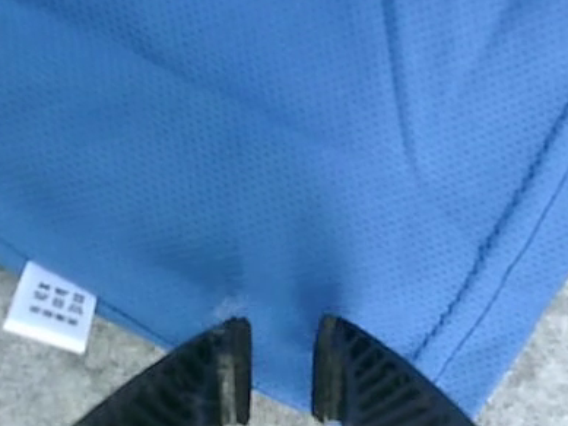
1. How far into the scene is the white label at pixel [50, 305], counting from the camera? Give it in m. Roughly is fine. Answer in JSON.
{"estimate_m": 0.15}
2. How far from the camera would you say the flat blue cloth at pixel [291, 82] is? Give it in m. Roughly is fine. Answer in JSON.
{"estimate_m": 0.14}
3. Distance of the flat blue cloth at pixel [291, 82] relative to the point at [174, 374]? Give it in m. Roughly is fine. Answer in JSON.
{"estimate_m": 0.07}
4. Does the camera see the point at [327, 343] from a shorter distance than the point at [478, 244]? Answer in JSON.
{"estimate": true}
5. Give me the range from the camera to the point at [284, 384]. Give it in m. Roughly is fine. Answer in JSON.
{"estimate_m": 0.15}
